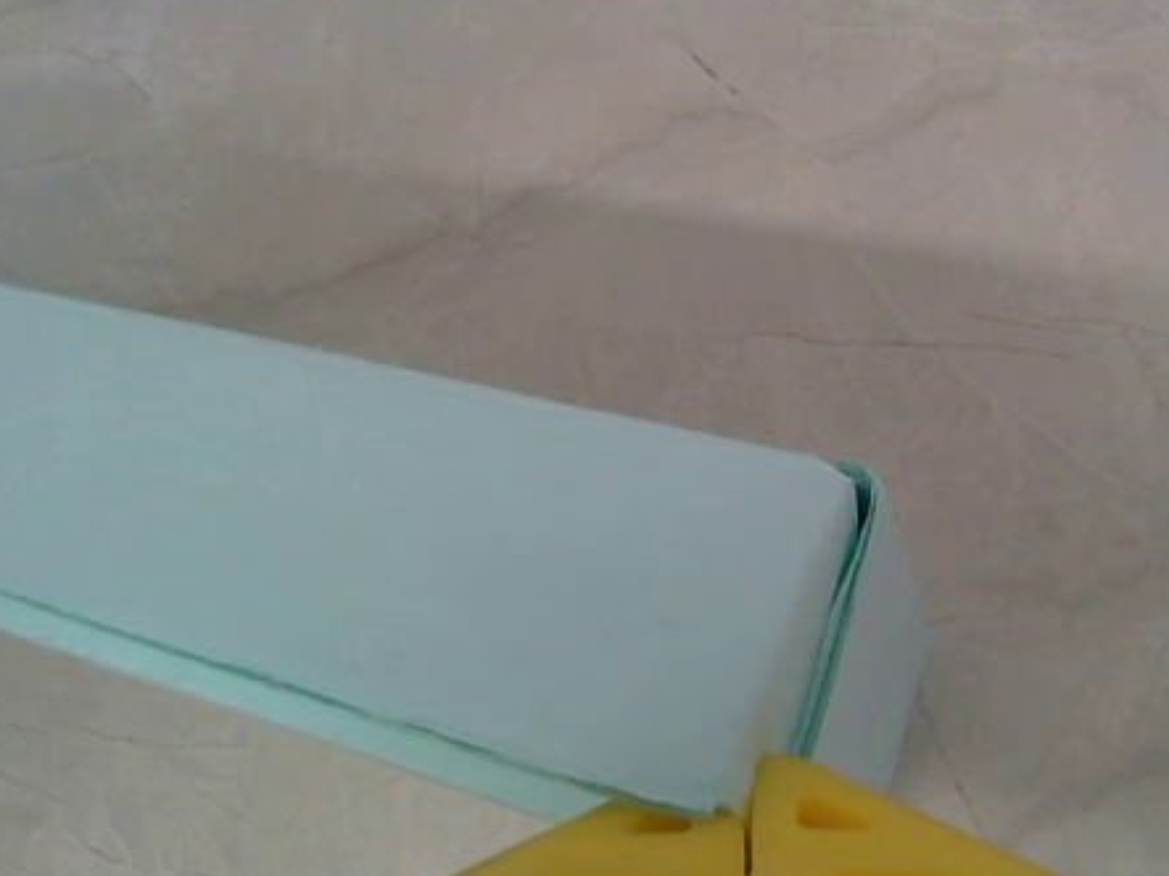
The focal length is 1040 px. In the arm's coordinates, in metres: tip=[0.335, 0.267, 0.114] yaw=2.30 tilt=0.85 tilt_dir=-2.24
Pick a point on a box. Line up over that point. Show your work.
Box: at (376, 521)
Going straight down, the gripper lands at: (859, 828)
Error right in the image ≈ -0.039 m
Error up in the image ≈ 0.030 m
Image right, in the arm's axes = (cos(yaw), sin(yaw)) = (cos(2.30), sin(2.30)) = (-0.666, 0.746)
Image up, in the arm's axes = (-sin(yaw), cos(yaw)) = (-0.746, -0.666)
Move = error right × image right + error up × image up = -0.039 × (-0.666, 0.746) + 0.030 × (-0.746, -0.666) = (0.004, -0.049) m
Goal = tip + move = (0.335, 0.267) + (0.004, -0.049) = (0.339, 0.218) m
Distance to move = √(0.004² + (-0.049)²) = 0.049 m
Already lined up (within 0.02 m)? 0.049 ≥ 0.02, so no
